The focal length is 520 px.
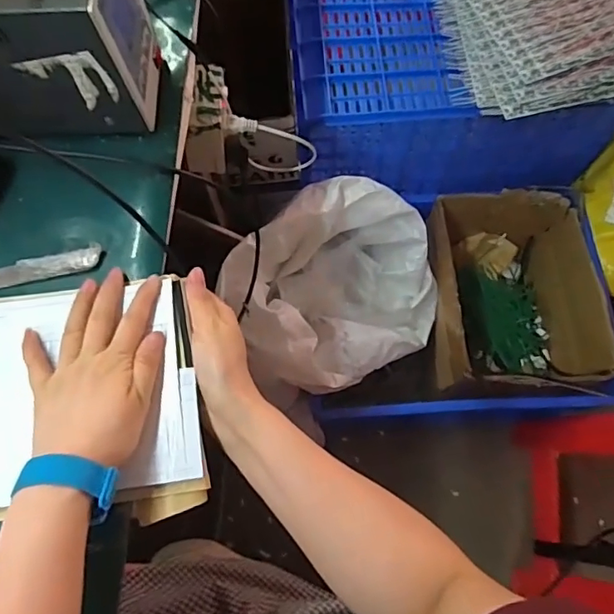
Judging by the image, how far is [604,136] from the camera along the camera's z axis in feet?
2.931

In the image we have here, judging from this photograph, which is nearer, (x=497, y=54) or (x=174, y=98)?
(x=174, y=98)

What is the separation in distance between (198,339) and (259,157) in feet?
1.855

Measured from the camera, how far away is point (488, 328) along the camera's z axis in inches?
41.37

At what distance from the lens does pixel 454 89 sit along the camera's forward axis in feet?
2.727

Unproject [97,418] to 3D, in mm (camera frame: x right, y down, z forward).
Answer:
(-137, 73, 348)

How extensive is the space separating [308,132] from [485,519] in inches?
31.22

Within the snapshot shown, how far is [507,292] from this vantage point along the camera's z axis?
1.079m

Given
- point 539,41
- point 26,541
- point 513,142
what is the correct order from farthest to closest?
1. point 513,142
2. point 539,41
3. point 26,541

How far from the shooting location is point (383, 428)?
3.485 ft

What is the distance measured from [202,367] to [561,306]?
0.828 m

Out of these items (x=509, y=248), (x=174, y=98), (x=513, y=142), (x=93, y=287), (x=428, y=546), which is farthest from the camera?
(x=509, y=248)

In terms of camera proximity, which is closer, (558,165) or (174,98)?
(174,98)

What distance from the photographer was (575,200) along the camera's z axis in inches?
36.52

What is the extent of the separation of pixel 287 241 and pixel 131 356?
0.431 metres

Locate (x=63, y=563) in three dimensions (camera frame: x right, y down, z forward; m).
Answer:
(-0.137, 0.145, 0.302)

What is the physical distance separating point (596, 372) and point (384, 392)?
367mm

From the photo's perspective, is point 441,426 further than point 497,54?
Yes

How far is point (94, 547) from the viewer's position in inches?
14.33

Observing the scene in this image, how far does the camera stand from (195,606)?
50.6 centimetres

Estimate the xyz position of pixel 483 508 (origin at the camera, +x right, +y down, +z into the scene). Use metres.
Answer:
(0.341, 0.388, 1.018)

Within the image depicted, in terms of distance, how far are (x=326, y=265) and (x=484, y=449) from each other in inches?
19.51

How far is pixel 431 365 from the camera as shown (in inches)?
37.99
